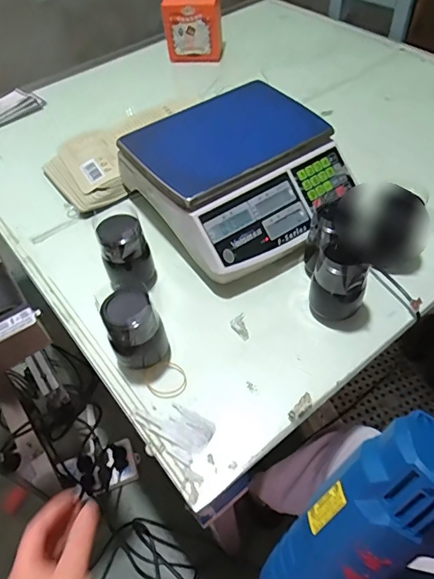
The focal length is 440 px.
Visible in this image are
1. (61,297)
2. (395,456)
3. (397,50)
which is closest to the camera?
(395,456)

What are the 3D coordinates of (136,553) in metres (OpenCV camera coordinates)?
(-0.175, 0.573, 0.954)

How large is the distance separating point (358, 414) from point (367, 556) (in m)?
0.881

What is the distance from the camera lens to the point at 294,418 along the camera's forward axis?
1.628 ft

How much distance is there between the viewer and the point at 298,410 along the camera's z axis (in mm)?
498

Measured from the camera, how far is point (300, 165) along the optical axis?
644 millimetres

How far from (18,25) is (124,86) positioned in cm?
60.1

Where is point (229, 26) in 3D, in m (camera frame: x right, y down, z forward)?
(0.043, -0.885, 1.471)

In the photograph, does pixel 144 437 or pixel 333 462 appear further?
pixel 333 462

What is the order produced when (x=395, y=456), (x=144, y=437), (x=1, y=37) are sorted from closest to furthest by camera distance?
(x=395, y=456) → (x=144, y=437) → (x=1, y=37)

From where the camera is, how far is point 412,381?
112.3 centimetres

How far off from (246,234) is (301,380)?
22.6cm

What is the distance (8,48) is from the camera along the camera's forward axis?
1513mm

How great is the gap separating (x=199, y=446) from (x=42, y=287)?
34.7 centimetres

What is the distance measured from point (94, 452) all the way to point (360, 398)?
2.248 ft

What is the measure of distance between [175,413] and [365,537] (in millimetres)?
267

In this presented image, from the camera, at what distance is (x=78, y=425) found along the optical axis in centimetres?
108.8

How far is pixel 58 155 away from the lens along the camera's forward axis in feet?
2.794

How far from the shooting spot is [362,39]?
1.106 meters

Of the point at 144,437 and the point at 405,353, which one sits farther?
the point at 405,353

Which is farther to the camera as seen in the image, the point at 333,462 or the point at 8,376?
the point at 8,376

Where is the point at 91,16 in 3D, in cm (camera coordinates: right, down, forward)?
(-44.5, -96.5, 154.7)

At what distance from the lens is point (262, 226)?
609 millimetres
